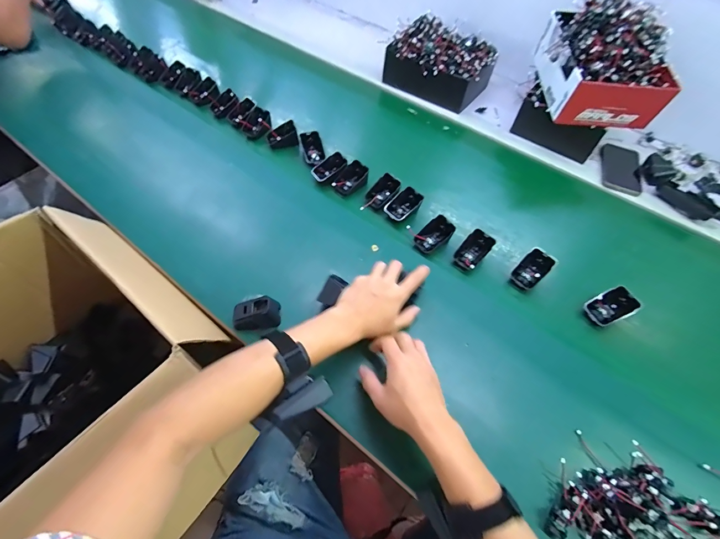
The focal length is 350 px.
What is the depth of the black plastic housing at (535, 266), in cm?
57.4
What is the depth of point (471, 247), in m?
0.57
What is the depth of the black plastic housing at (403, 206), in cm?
63.8
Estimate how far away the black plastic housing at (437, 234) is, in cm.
61.0
